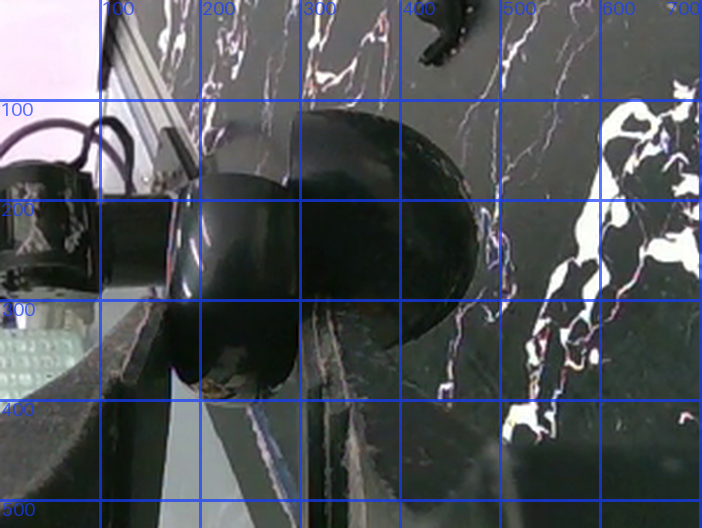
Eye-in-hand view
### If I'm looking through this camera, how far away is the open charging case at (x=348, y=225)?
It's 13.5 centimetres away.

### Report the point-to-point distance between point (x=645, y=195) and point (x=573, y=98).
Roughly 4.1 centimetres in a straight line.

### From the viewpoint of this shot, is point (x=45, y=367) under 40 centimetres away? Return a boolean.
false

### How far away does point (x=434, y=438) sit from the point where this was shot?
It's roughly 8.7 centimetres from the lens.

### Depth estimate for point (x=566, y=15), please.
Approximately 27.6 centimetres.

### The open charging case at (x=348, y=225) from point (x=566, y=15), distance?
Roughly 17.0 centimetres.

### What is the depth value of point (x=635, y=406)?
Roughly 25.9 centimetres.

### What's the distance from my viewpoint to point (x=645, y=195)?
Approximately 25.1 centimetres.

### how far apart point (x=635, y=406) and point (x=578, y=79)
~9.6 centimetres

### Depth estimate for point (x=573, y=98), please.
The depth is 27.5 centimetres.

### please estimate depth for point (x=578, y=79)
Maybe 27.3 centimetres.

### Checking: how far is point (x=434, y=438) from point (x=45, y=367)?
I get 88.2 centimetres.

